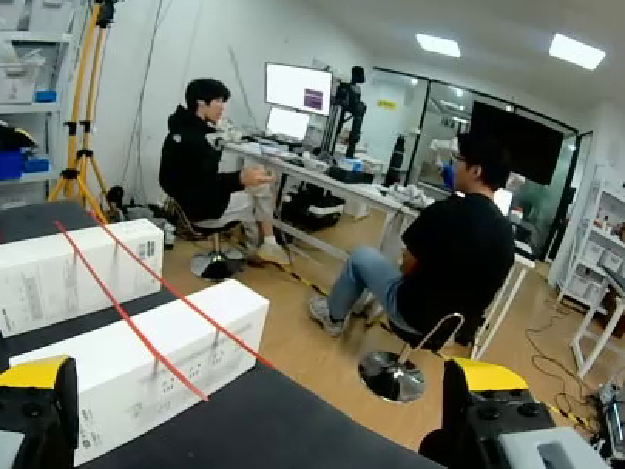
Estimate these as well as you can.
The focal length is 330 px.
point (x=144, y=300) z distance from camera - 0.46 m
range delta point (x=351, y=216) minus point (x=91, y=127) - 2.29 m
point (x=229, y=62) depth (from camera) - 2.91 m
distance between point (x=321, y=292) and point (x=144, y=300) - 1.78 m
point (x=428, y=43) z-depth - 3.88 m
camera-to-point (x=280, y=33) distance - 3.35 m
